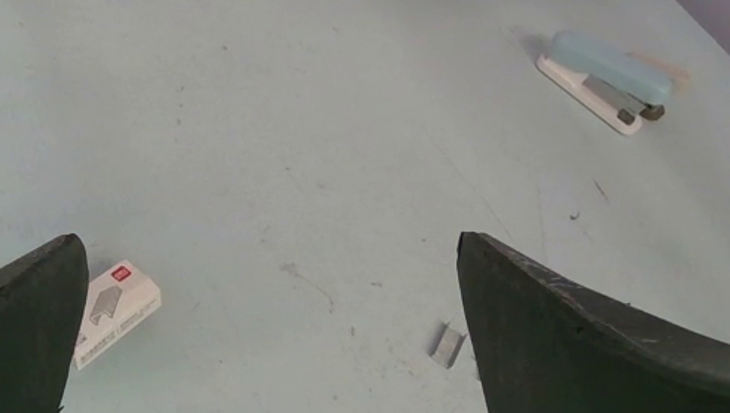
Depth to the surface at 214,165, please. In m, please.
~0.409 m
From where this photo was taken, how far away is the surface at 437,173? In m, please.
~0.482 m
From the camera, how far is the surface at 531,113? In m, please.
~0.563 m
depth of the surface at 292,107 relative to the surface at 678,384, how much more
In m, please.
~0.388 m
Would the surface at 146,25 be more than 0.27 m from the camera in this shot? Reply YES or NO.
YES
